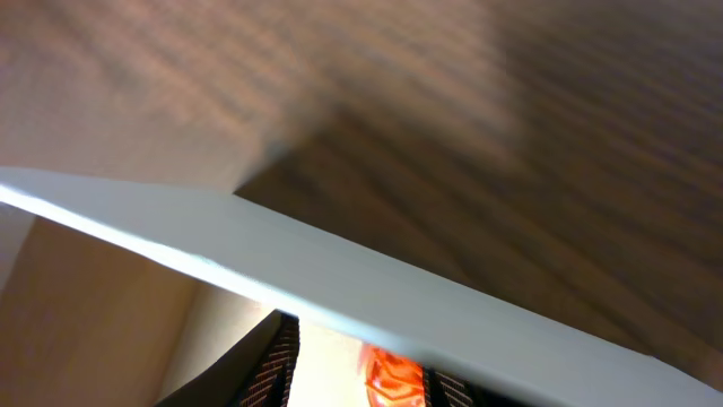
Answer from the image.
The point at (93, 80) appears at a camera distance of 6.2 inches.
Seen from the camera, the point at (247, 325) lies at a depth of 6.0 inches.
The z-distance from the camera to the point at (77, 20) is 6.3 inches.
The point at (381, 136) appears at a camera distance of 6.0 inches.
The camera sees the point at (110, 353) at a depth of 6.1 inches.
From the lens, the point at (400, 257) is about 6.0 inches away.
